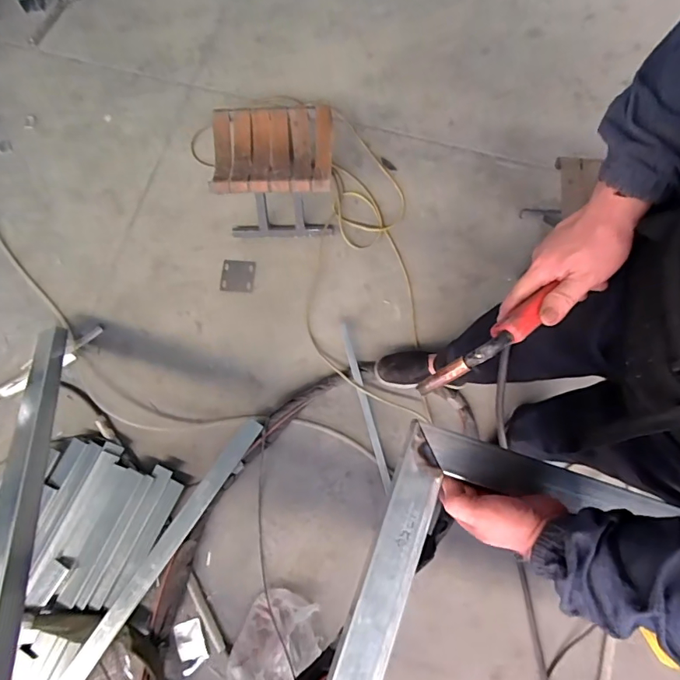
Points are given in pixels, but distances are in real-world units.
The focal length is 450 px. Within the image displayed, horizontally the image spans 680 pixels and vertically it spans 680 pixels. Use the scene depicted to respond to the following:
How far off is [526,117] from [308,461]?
1363 mm

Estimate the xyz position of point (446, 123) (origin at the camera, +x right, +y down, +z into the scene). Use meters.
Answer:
(0.372, -0.758, 1.585)

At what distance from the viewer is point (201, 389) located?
1350 mm

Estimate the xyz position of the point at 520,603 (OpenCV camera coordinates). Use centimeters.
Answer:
(47.8, 69.9, 120.3)

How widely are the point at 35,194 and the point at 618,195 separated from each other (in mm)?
1808

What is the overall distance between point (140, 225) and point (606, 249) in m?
1.400

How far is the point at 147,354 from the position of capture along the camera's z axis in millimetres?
1396

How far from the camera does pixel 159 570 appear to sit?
3.987ft

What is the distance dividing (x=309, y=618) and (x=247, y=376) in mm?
665

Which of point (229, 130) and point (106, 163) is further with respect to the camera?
point (106, 163)

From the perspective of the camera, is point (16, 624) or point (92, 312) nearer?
point (16, 624)

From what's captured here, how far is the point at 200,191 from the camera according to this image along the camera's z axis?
148.2 centimetres

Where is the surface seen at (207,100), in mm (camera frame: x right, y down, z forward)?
(-488, -879, 1665)

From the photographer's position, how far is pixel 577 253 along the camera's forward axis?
0.453 m

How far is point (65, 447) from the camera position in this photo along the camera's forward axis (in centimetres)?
132.2

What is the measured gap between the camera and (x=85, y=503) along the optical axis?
1274mm

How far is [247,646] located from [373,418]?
679mm

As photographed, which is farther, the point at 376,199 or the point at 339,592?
the point at 376,199

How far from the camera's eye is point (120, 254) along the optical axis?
4.791 feet

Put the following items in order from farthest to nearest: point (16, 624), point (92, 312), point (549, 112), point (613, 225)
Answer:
point (549, 112), point (92, 312), point (16, 624), point (613, 225)

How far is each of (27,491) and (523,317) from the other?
150.0cm

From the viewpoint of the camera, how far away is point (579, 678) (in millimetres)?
1145

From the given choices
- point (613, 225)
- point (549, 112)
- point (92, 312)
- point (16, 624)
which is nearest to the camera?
point (613, 225)
